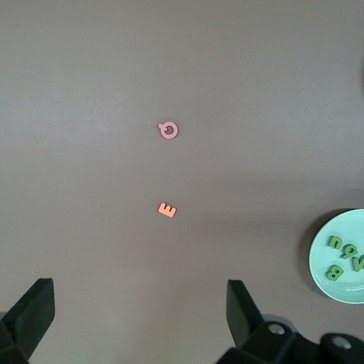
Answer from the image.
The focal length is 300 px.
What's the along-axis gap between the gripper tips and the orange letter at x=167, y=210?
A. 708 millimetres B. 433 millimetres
B

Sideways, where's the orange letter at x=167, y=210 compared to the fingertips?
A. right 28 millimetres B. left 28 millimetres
A

